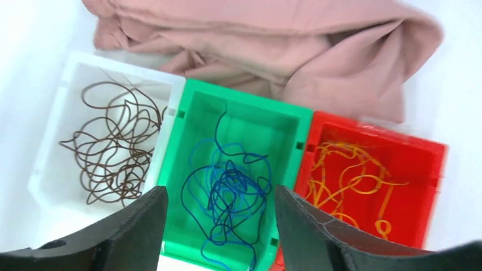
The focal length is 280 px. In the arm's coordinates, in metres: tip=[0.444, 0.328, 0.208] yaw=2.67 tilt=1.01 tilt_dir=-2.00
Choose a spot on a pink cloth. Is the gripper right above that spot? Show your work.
Pink cloth: at (274, 45)
Spot straight below the gripper: (231, 191)
Error right in the image: about 0.047 m
Error up in the image: about 0.146 m
Image right, in the arm's axes = (cos(yaw), sin(yaw)) = (cos(2.67), sin(2.67)) = (-0.891, 0.454)
Image up, in the arm's axes = (-sin(yaw), cos(yaw)) = (-0.454, -0.891)
Move = error right * image right + error up * image up = 0.047 * (-0.891, 0.454) + 0.146 * (-0.454, -0.891) = (-0.108, -0.109) m
Goal = tip + move = (0.444, 0.328) + (-0.108, -0.109) = (0.336, 0.219) m
Length of the move = sqrt((-0.108)^2 + (-0.109)^2) = 0.153 m
Lined up (within 0.02 m)? 0.153 >= 0.02, so no
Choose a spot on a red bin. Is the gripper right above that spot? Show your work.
Red bin: at (418, 196)
Spot straight below the gripper: (231, 191)
Error right in the image: about 0.171 m
Error up in the image: about -0.006 m
Image right, in the arm's axes = (cos(yaw), sin(yaw)) = (cos(2.67), sin(2.67)) = (-0.891, 0.454)
Image up, in the arm's axes = (-sin(yaw), cos(yaw)) = (-0.454, -0.891)
Move = error right * image right + error up * image up = 0.171 * (-0.891, 0.454) + (-0.006) * (-0.454, -0.891) = (-0.150, 0.083) m
Goal = tip + move = (0.444, 0.328) + (-0.150, 0.083) = (0.294, 0.411) m
Length of the move = sqrt((-0.150)^2 + 0.083^2) = 0.171 m
Lined up (within 0.02 m)? 0.171 >= 0.02, so no
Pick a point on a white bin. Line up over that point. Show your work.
White bin: at (92, 79)
Spot straight below the gripper: (231, 191)
Error right in the image: about -0.143 m
Error up in the image: about 0.117 m
Image right, in the arm's axes = (cos(yaw), sin(yaw)) = (cos(2.67), sin(2.67)) = (-0.891, 0.454)
Image up, in the arm's axes = (-sin(yaw), cos(yaw)) = (-0.454, -0.891)
Move = error right * image right + error up * image up = -0.143 * (-0.891, 0.454) + 0.117 * (-0.454, -0.891) = (0.074, -0.169) m
Goal = tip + move = (0.444, 0.328) + (0.074, -0.169) = (0.518, 0.159) m
Length of the move = sqrt(0.074^2 + (-0.169)^2) = 0.184 m
Lined up already (within 0.02 m)? 0.184 >= 0.02, so no
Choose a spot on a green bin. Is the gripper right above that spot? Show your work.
Green bin: at (261, 125)
Spot straight below the gripper: (231, 191)
Error right in the image: about 0.036 m
Error up in the image: about 0.077 m
Image right, in the arm's axes = (cos(yaw), sin(yaw)) = (cos(2.67), sin(2.67)) = (-0.891, 0.454)
Image up, in the arm's axes = (-sin(yaw), cos(yaw)) = (-0.454, -0.891)
Move = error right * image right + error up * image up = 0.036 * (-0.891, 0.454) + 0.077 * (-0.454, -0.891) = (-0.067, -0.052) m
Goal = tip + move = (0.444, 0.328) + (-0.067, -0.052) = (0.377, 0.276) m
Length of the move = sqrt((-0.067)^2 + (-0.052)^2) = 0.085 m
Lined up (within 0.02 m)? 0.085 >= 0.02, so no
